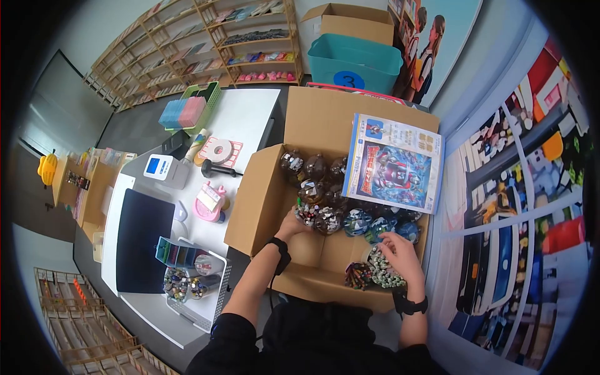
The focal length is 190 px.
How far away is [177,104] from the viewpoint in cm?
75.7

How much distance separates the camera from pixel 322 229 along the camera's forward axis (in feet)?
1.826

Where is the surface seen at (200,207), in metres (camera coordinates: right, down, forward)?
(-0.411, 0.038, 0.680)

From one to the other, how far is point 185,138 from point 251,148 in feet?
1.231

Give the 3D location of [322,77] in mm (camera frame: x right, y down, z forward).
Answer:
(77, -546, 748)

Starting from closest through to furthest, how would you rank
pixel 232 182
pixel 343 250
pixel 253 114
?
pixel 343 250 → pixel 232 182 → pixel 253 114

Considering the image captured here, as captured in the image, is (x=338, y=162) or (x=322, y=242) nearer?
(x=338, y=162)

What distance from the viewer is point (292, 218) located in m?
0.572

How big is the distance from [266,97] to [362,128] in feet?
2.005

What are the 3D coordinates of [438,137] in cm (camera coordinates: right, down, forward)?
(38.1, -17.3, 43.2)

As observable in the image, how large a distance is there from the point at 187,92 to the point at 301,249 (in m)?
1.095

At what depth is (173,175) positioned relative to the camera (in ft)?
2.270

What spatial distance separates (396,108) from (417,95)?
0.911 feet

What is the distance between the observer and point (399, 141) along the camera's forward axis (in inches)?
17.97

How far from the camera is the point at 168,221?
2.030ft

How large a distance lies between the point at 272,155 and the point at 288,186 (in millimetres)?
171

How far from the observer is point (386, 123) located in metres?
0.459

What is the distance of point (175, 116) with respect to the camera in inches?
28.63

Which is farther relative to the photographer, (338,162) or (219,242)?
(219,242)

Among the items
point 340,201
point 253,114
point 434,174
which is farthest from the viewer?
point 253,114

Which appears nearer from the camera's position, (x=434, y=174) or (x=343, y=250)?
(x=434, y=174)

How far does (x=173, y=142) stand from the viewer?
752mm

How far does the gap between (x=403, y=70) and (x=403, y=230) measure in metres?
0.845
